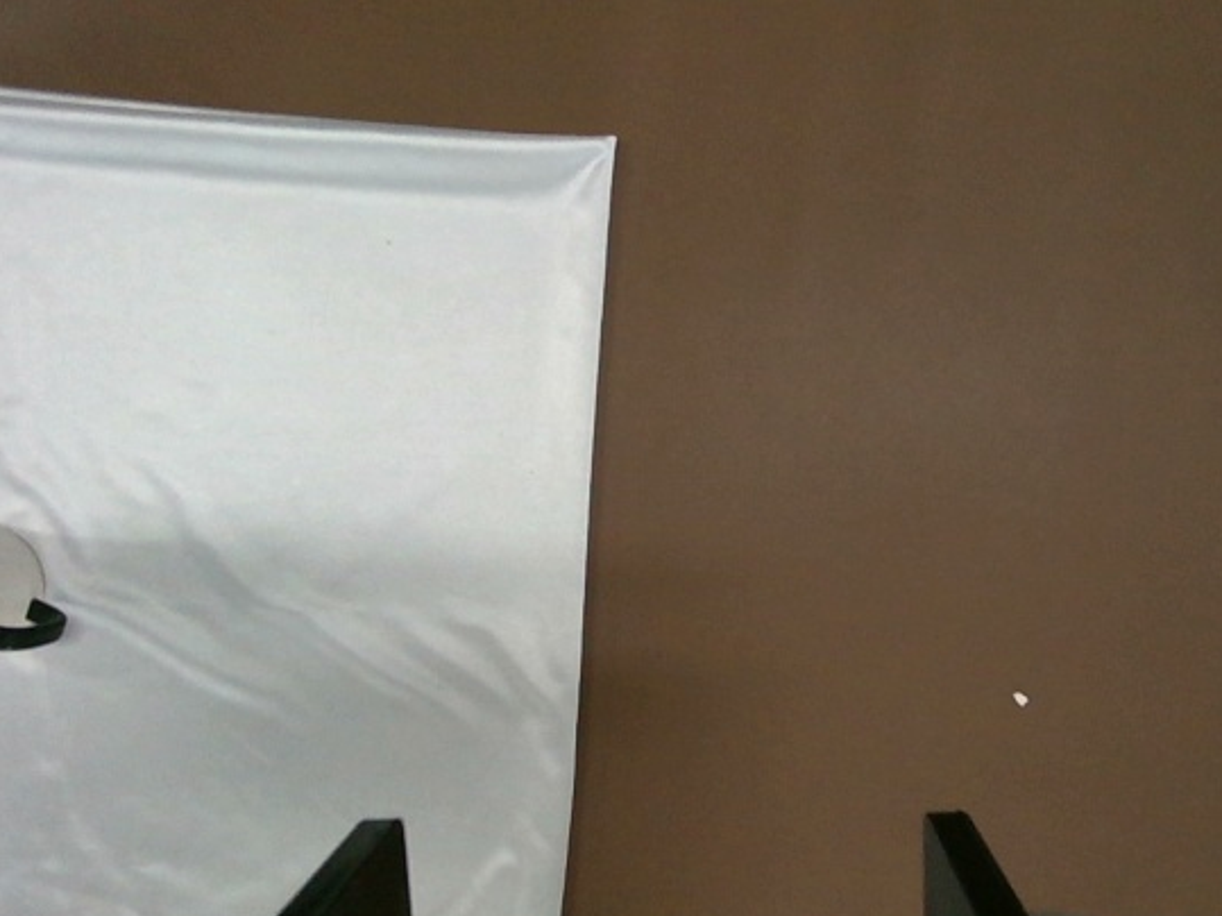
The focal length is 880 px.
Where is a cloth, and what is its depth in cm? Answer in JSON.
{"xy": [300, 345], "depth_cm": 59.7}
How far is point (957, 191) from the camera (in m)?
0.581
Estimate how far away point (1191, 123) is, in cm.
57.4
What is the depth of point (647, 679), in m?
0.605
